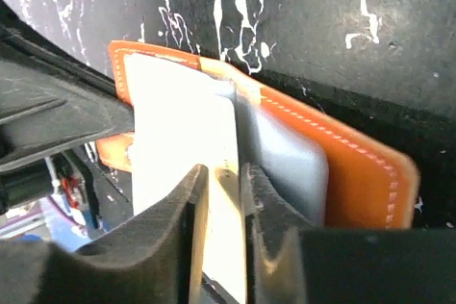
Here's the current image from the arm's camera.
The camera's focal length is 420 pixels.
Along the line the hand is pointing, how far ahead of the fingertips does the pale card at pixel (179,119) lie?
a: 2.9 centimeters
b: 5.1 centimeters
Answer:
a
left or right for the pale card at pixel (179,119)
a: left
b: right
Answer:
a
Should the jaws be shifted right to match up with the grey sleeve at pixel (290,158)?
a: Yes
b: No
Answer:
a
